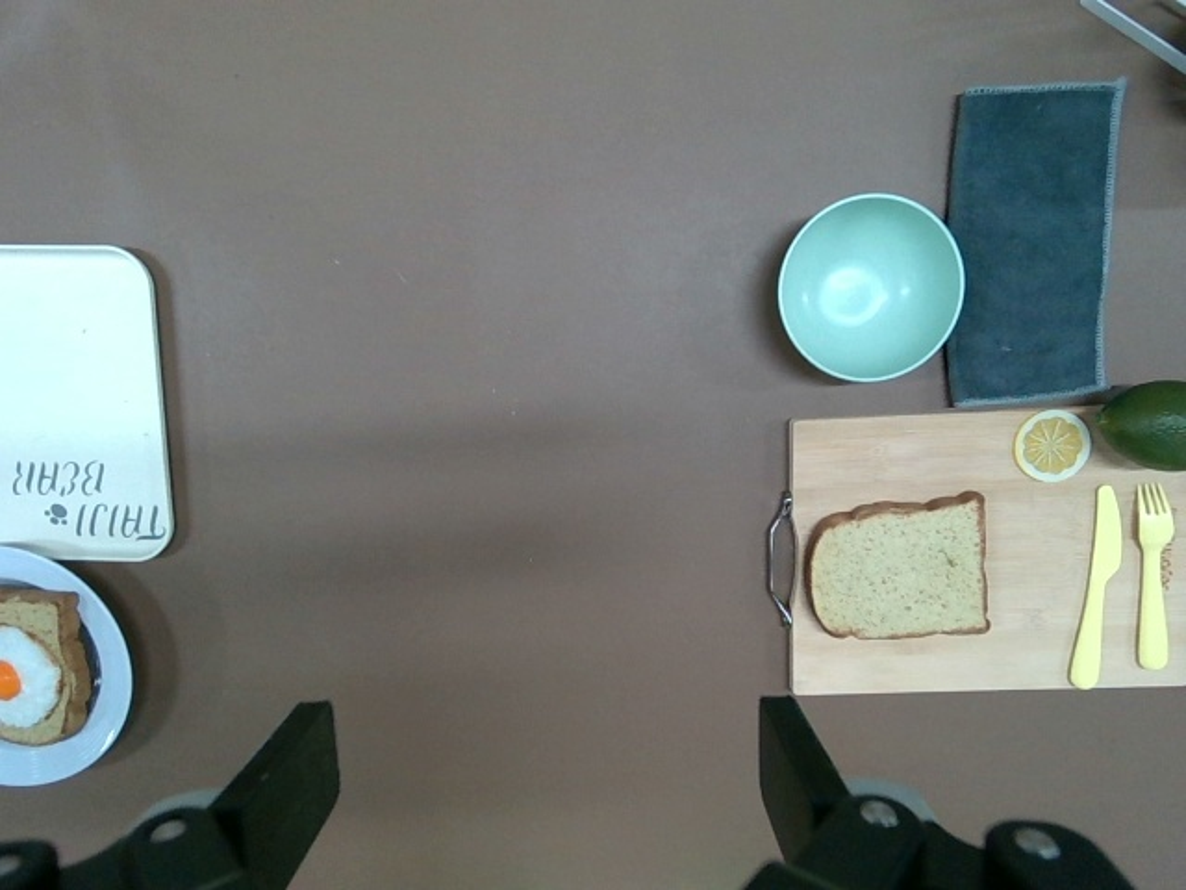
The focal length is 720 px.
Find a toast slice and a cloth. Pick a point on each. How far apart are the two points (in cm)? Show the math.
Toast slice: at (47, 616), depth ≈ 58.4 cm
Cloth: at (1034, 147), depth ≈ 54.0 cm
Offset in the image plane ≈ 86.7 cm
Depth offset = 58.4 - 54.0 = 4.4 cm
Total distance = √(offset in the image plane² + depth offset²) = √(86.7² + 4.4²) = 86.8 cm
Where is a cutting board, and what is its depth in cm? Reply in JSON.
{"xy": [849, 462], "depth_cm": 57.8}
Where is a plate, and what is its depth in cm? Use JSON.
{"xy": [108, 718], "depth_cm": 61.2}
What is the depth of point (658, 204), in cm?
56.1
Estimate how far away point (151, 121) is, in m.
0.566
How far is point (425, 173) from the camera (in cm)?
56.4
